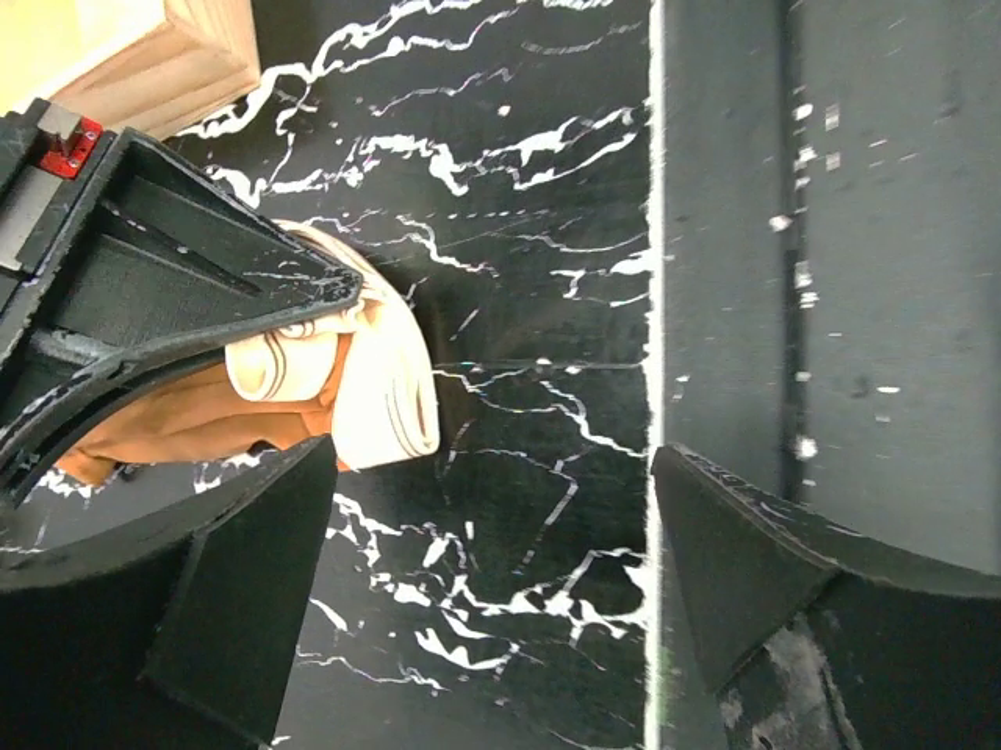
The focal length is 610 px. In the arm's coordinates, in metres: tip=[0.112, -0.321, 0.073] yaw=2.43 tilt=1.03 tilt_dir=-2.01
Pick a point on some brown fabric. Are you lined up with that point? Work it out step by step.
Brown fabric: pixel (193, 421)
Going straight down, the gripper lands at: (568, 456)
Error right in the picture ≈ -0.152 m
Error up in the picture ≈ 0.011 m
Picture right, in the arm's axes = (cos(yaw), sin(yaw)) = (cos(2.43), sin(2.43)) = (-0.757, 0.653)
Picture up, in the arm's axes = (-sin(yaw), cos(yaw)) = (-0.653, -0.757)
Move = error right · picture right + error up · picture up = -0.152 · (-0.757, 0.653) + 0.011 · (-0.653, -0.757) = (0.108, -0.108) m
New position = tip + move = (0.112, -0.321) + (0.108, -0.108) = (0.220, -0.429) m
Length of the move = √(0.108² + (-0.108)²) = 0.153 m
Lined up (within 0.02 m)? 0.153 ≥ 0.02, so no
